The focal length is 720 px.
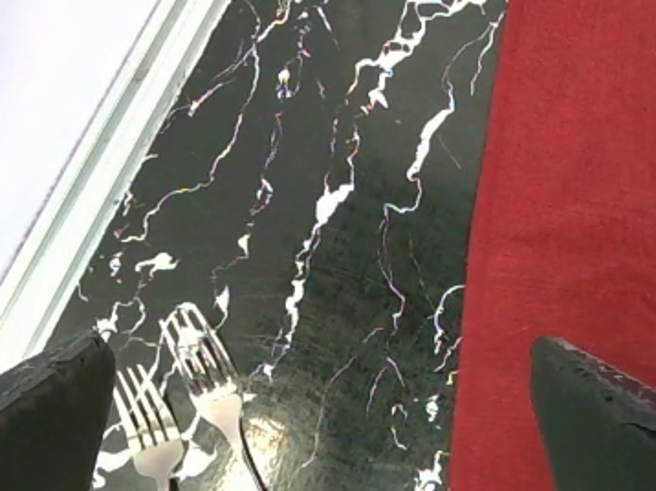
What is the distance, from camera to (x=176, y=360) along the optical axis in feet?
1.253

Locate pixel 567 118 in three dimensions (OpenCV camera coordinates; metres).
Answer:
(0.136, -0.072, 0.406)

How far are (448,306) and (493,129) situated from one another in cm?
10.7

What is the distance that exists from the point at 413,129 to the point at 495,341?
12.9 centimetres

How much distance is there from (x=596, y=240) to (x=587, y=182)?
3.4 centimetres

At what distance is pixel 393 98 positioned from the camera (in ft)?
1.368

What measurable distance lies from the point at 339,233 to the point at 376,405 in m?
0.096

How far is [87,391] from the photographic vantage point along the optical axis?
0.132m

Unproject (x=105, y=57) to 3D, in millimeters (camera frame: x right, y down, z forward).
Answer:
(-134, -113, 432)

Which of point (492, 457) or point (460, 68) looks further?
point (460, 68)

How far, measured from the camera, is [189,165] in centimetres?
41.3

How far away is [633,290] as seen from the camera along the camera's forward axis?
1.238 ft

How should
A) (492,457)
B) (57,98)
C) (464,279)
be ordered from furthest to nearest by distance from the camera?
1. (57,98)
2. (464,279)
3. (492,457)

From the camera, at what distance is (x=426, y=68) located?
421mm

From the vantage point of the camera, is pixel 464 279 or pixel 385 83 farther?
pixel 385 83

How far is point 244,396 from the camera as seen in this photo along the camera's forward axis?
37.5cm

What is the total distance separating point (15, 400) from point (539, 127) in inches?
14.05

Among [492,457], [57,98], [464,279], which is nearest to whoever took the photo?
[492,457]

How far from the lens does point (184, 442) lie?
370 mm

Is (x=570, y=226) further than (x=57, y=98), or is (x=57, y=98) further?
(x=57, y=98)

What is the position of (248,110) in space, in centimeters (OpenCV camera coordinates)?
(-4.6, -7.9, 42.0)

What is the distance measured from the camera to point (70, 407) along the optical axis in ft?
0.405
